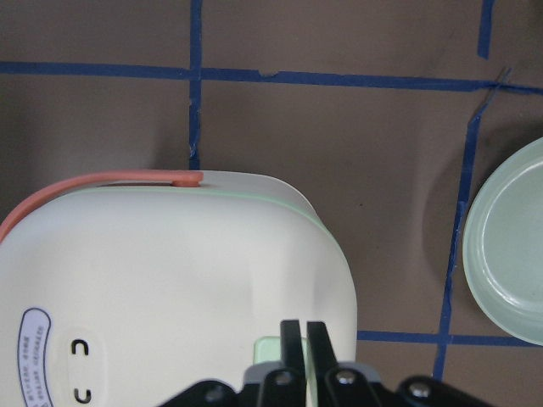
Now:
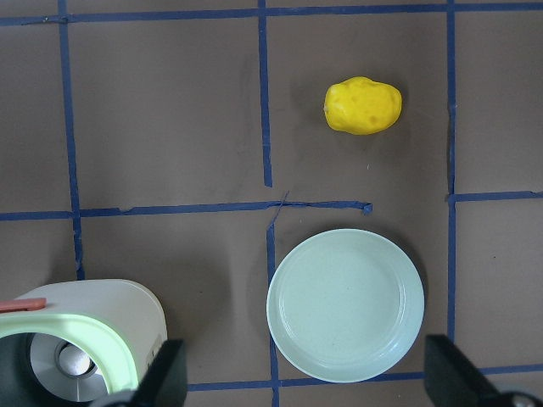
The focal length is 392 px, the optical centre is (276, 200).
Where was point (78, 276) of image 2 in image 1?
[190, 167]
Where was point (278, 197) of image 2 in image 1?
[494, 76]
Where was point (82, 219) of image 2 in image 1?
[204, 82]
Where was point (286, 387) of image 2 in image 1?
[456, 344]
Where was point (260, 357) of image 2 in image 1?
[428, 302]
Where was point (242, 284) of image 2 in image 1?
[420, 199]
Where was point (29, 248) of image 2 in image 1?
[124, 119]
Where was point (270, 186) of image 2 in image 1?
[485, 57]
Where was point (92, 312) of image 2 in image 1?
[277, 195]
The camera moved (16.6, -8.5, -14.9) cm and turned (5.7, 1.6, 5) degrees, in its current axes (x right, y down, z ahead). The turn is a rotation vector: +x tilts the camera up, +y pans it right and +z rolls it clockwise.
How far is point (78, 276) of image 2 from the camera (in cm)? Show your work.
In image 1: (190, 167)
Lens distortion: small
Without the rotation = (190, 167) rotated by (-5.7, -1.6, -5) degrees = (178, 214)
Disparity in x = 178 - 78 = 100 px
Pixels from centre = 178 - 276 = -98 px
Depth = (focal length * move right - pixels from centre * move ahead) / disparity = (392 * 16.6 - (-98) * (-14.9)) / 100 = (6507.2 - 1460.2) / 100 = 5047 / 100 = 50.5 cm
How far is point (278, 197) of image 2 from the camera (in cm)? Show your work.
In image 1: (494, 76)
Lens distortion: small
Without the rotation = (494, 76) rotated by (-5.7, -1.6, -5) degrees = (465, 102)
Disparity in x = 465 - 278 = 187 px
Pixels from centre = 465 - 276 = 189 px
Depth = (focal length * move right - pixels from centre * move ahead) / disparity = (392 * 16.6 - 189 * (-14.9)) / 187 = (6507.2 - (-2816.1)) / 187 = 9323.3 / 187 = 49.9 cm
